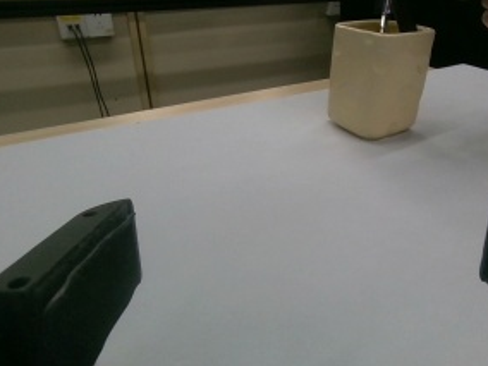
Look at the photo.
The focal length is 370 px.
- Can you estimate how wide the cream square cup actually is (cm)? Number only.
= 9.6
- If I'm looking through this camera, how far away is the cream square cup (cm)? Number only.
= 35.1
